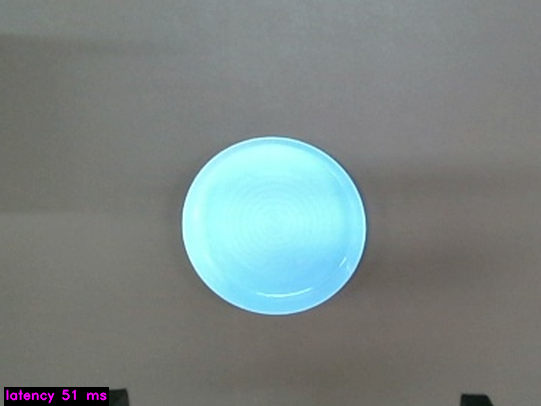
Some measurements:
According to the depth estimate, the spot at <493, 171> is 55.2cm from the camera.
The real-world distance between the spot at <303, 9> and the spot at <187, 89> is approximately 14.0cm.
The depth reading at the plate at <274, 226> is 59.0cm.
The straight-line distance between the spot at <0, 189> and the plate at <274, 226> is 29.0cm.
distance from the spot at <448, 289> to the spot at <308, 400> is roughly 20.1cm
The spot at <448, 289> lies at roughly 58.1cm from the camera.
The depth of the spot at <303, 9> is 54.5cm.
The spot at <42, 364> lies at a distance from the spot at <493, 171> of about 53.5cm.
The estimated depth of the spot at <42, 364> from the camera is 65.6cm.
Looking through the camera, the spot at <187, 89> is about 57.5cm away.
